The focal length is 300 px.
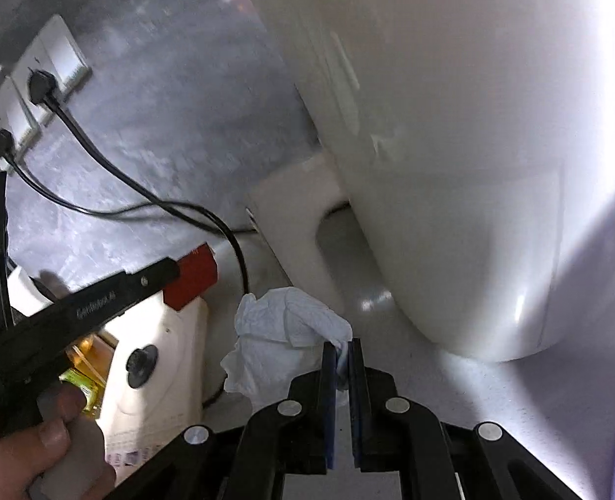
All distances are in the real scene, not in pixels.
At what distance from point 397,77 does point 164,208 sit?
0.28m

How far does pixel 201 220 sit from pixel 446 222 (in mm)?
267

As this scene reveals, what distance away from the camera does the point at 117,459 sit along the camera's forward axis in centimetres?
19.6

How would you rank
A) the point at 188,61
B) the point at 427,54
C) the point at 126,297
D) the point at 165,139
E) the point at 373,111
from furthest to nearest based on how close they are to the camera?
the point at 165,139 → the point at 188,61 → the point at 126,297 → the point at 373,111 → the point at 427,54

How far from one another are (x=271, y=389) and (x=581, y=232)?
14.5 cm

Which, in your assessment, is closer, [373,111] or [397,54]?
[397,54]

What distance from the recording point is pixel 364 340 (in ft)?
0.70

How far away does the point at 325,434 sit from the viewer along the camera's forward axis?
6.9 cm

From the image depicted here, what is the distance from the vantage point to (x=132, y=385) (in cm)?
26.2

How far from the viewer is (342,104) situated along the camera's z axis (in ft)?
0.32

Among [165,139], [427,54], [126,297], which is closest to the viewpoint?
[427,54]

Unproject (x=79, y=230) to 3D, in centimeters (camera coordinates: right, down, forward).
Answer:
(-27.1, -2.9, 28.3)

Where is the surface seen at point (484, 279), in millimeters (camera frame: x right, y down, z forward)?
(69, 11, 103)

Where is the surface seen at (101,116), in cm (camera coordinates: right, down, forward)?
(-20.6, -13.3, 22.6)

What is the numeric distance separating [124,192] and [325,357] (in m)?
0.28

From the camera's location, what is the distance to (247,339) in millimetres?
135

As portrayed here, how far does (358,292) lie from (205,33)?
0.27 m

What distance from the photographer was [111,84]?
21.1 centimetres

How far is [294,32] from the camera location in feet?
0.29

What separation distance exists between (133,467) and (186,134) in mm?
309

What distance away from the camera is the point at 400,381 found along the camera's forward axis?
17.7 cm

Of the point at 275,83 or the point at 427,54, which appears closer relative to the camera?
the point at 427,54

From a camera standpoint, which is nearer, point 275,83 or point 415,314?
point 415,314
